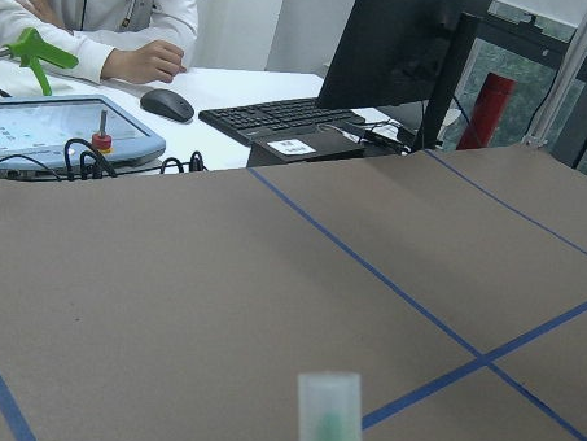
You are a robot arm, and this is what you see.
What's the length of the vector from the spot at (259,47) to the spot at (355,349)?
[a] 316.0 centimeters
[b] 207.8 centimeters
b

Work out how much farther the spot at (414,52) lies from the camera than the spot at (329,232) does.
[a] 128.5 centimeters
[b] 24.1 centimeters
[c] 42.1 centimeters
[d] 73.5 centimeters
c

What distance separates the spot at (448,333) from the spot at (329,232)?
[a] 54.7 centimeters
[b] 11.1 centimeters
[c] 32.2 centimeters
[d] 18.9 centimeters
d

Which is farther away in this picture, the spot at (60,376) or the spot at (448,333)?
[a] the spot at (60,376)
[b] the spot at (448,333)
b

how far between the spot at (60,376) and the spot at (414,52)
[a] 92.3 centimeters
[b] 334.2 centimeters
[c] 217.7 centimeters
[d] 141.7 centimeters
a

